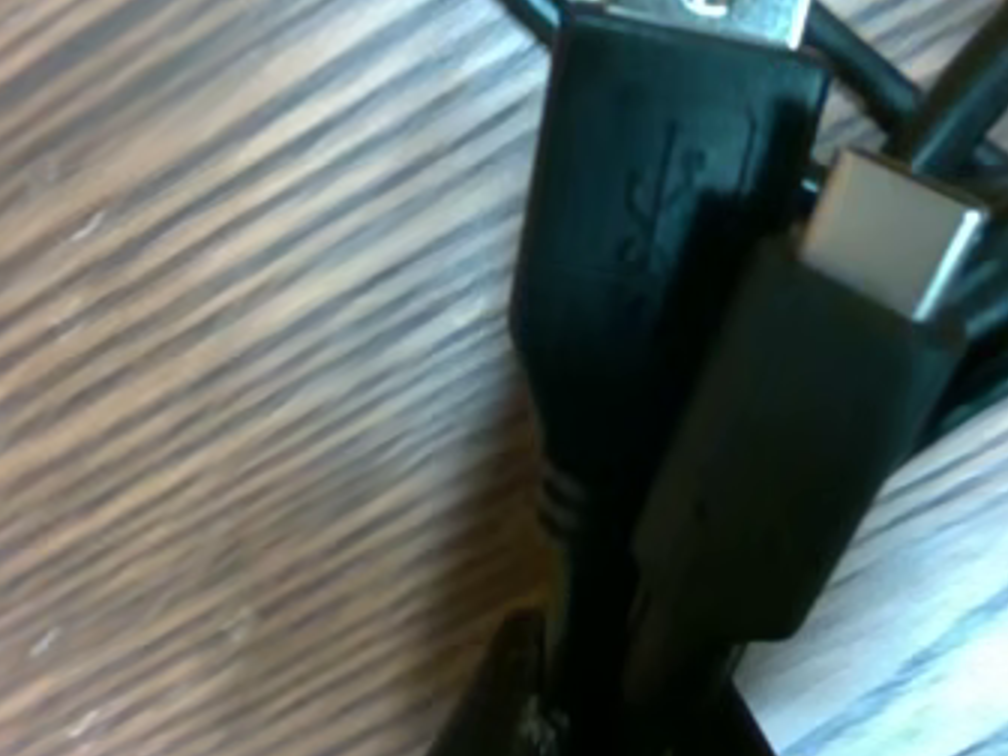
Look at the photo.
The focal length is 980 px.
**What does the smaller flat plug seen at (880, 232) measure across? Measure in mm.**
roughly 13 mm

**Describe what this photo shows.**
Two black cable plugs with metal ends lie close together on a surface with a streaky brown wood grain. Black cable runs behind them at the upper right, and dark gripper-like shapes reach in from the bottom edge. The picture is close up and rather blurry.

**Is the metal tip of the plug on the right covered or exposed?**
The metal tip is exposed.

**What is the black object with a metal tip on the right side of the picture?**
A USB-C style cable plug

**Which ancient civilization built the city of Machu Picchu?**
The Inca

